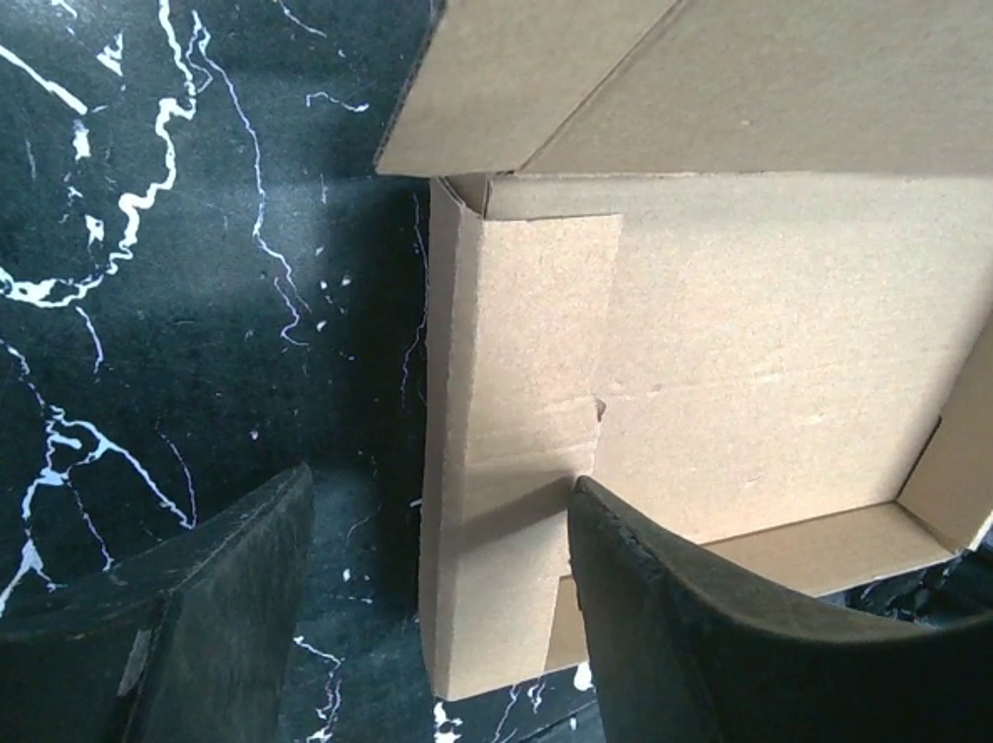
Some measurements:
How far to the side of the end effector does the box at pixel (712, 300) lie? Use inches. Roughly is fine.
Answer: Right by 3 inches
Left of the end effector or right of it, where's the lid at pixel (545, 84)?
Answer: Right
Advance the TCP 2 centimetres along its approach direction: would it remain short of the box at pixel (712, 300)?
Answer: Yes
